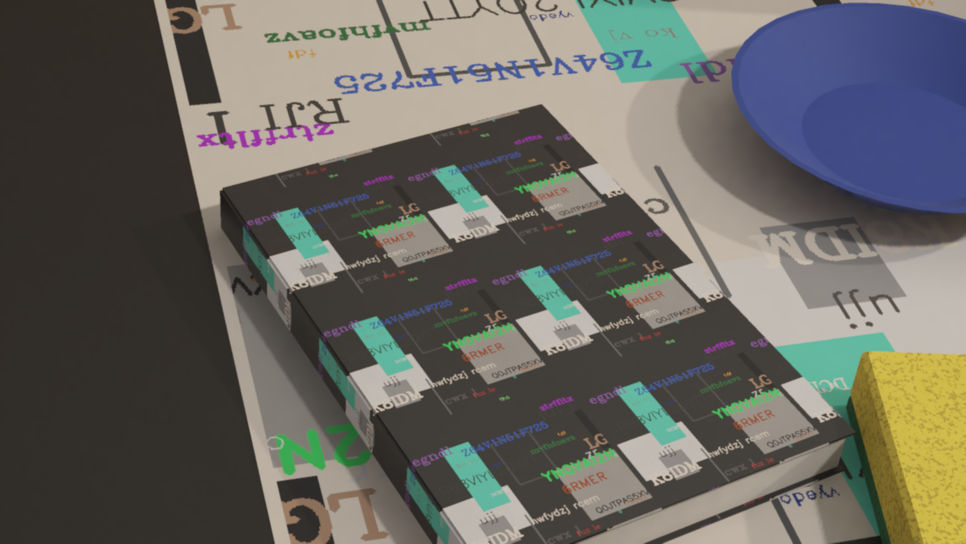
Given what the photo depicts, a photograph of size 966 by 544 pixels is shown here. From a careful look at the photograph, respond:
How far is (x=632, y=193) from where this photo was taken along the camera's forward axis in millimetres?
673

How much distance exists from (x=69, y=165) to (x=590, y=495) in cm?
26.1

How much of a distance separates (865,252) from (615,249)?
10.6 cm

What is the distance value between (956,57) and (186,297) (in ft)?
1.16

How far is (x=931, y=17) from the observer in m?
0.75

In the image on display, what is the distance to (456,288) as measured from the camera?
1.947ft

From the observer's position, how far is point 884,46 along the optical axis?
0.74 m

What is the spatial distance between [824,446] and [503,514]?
0.362 feet

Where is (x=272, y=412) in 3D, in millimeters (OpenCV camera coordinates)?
(-70, 47, 567)

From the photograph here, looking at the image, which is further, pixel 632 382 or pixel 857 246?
pixel 857 246

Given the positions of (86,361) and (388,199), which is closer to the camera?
(86,361)

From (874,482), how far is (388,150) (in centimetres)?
22.2

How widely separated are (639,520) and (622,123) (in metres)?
0.23

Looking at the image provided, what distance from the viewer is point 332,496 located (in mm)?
541

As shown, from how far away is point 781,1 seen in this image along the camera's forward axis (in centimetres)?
79.4

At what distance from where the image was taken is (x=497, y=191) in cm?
63.7

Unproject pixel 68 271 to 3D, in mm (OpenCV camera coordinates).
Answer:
(-149, 0, 614)

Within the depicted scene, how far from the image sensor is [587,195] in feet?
2.10

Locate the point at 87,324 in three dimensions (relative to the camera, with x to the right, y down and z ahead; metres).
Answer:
(-0.137, 0.018, 0.593)

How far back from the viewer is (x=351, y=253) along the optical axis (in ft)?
1.98
